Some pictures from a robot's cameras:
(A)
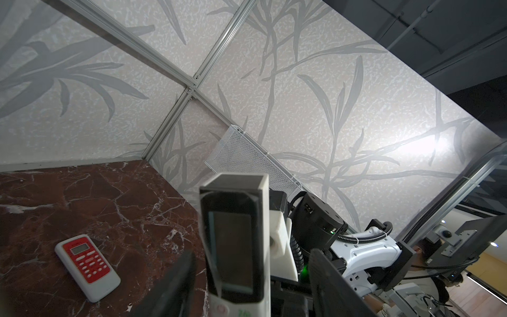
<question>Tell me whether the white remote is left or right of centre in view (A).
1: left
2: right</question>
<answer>1</answer>
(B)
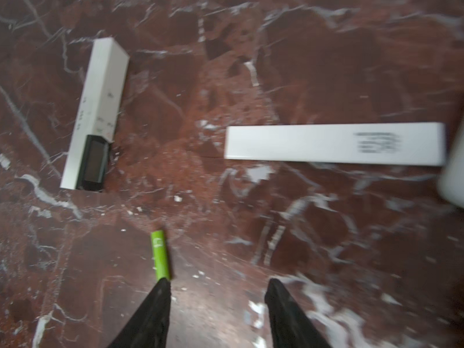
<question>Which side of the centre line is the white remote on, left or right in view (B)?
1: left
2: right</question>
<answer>1</answer>
